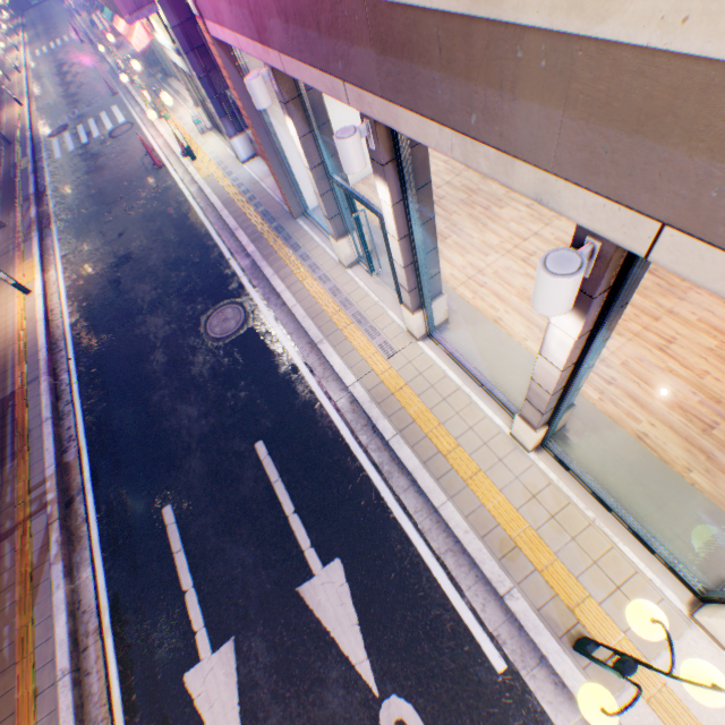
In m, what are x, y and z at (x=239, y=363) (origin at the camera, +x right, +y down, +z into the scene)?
(-2.89, 0.01, 8.52)

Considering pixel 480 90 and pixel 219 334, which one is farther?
pixel 219 334

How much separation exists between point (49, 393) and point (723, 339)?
1438 cm

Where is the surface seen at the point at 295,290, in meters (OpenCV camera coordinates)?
(-1.67, -1.79, 9.01)

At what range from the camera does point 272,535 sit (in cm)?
630

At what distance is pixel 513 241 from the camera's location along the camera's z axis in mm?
8102

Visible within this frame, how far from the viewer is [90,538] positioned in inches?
280

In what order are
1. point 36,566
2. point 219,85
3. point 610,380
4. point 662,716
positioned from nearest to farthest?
point 662,716, point 610,380, point 36,566, point 219,85

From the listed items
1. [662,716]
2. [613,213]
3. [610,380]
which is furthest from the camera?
[610,380]

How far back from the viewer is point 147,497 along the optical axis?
727 cm

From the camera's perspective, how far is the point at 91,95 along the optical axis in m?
23.2

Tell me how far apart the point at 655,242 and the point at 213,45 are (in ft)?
28.8

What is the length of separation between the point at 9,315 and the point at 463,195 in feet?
47.4

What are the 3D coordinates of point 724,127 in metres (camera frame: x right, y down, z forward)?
(1.53, -0.99, 1.53)

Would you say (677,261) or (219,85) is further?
(219,85)

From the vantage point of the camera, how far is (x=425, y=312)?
6.73 m

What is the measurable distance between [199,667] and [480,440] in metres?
5.62

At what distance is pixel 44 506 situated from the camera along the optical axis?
24.7ft

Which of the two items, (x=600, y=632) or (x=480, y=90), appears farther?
(x=600, y=632)

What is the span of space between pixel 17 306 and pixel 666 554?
56.9ft

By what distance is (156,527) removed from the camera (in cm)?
690

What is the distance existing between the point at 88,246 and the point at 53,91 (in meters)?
23.7

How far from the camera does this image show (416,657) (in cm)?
498
